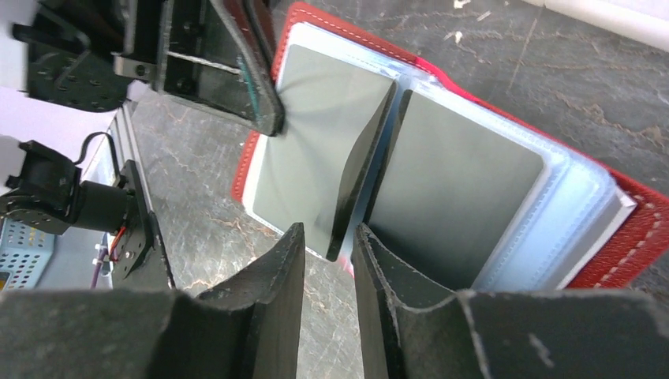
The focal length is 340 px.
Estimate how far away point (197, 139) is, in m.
0.416
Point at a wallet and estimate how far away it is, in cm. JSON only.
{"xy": [498, 209], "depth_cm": 10.4}
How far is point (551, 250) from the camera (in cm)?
9.7
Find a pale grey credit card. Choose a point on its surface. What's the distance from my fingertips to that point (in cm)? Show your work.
Where the fingertips would meet: at (329, 229), depth ≈ 15.0 cm
Pale grey credit card: at (458, 177), depth ≈ 11.1 cm
Forward = object depth - fingertip depth = 11.1 - 15.0 = -3.9 cm
Right of the fingertips ≈ 4.2 cm
Down from the fingertips ≈ -2.1 cm
Straight-line distance = √(forward² + right² + down²) = √((-3.9)² + 4.2² + (-2.1)²) = 6.1 cm
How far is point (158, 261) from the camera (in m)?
0.396
